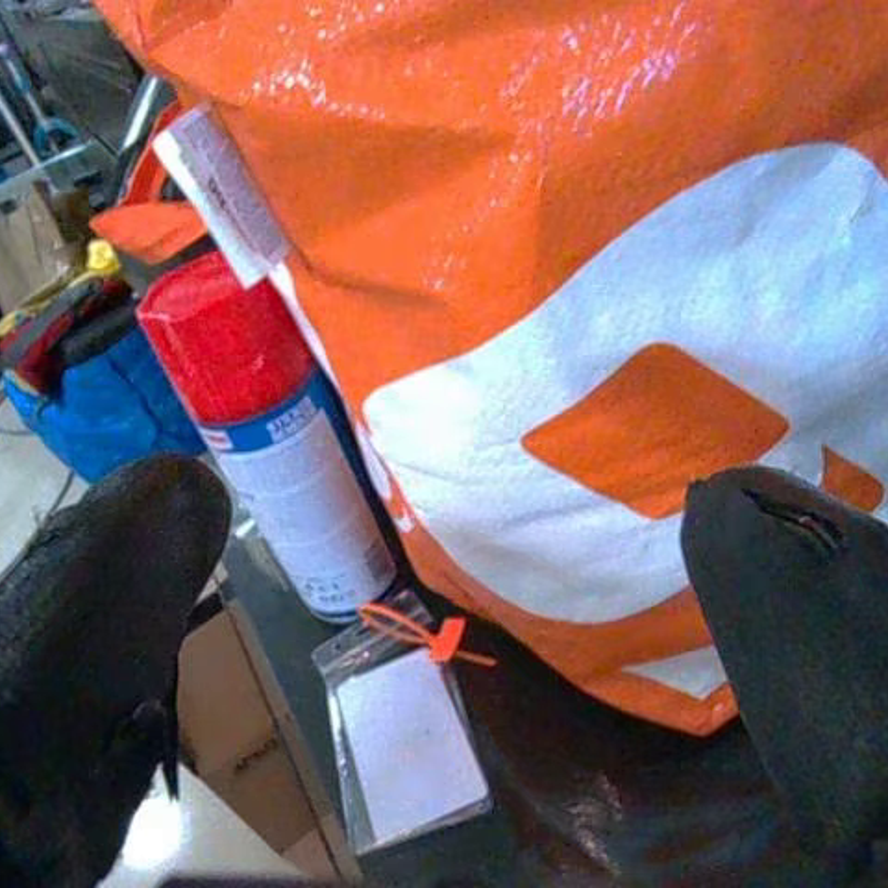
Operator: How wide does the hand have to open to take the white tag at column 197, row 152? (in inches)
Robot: Close to 0.6 inches.
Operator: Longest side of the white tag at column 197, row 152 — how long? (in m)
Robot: Best guess, 0.041 metres.
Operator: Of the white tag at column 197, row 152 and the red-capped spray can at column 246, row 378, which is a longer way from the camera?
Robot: The farther one is the red-capped spray can.
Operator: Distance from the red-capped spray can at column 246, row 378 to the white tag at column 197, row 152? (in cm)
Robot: Just about 9.9 centimetres.
